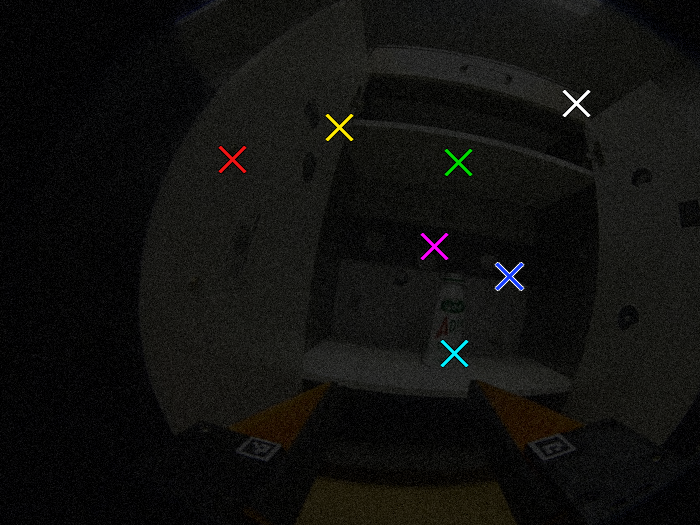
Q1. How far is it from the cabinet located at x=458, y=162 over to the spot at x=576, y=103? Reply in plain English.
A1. Between the cabinet located at x=458, y=162 and the spot at x=576, y=103, the distance is 34.6cm.

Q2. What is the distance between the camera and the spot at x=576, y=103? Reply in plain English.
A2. Seen from the camera, the spot at x=576, y=103 lies at a depth of 28.3cm.

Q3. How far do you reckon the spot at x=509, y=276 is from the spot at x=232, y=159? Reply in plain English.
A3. The distance from the spot at x=509, y=276 to the spot at x=232, y=159 is 64.0cm.

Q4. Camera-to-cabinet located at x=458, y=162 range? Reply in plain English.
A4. Looking through the camera, the cabinet located at x=458, y=162 is about 42.5cm away.

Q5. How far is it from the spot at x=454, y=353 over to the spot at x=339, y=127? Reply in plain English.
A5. distance from the spot at x=454, y=353 to the spot at x=339, y=127 is roughly 46.9cm

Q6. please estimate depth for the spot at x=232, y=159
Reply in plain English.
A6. The camera sees the spot at x=232, y=159 at a depth of 14.6cm.

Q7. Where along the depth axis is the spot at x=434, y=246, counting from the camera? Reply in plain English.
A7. From where the picture was taken, the spot at x=434, y=246 is about 59.2cm away.

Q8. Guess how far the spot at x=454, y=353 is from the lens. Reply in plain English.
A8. The camera's distance to the spot at x=454, y=353 comes out to 41.9cm.

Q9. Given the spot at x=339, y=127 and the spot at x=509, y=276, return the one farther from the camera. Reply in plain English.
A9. Between the spot at x=509, y=276 and the spot at x=339, y=127, the one that lies farther from the camera is the spot at x=509, y=276.

